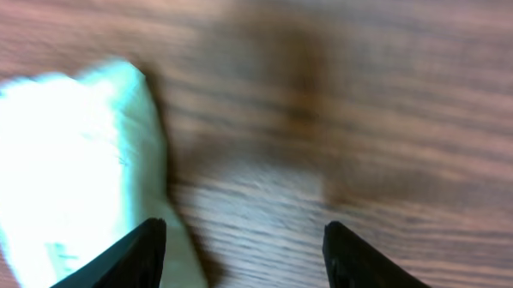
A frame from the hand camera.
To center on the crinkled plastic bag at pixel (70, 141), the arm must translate left.
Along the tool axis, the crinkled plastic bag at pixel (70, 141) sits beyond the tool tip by 0.02 metres.
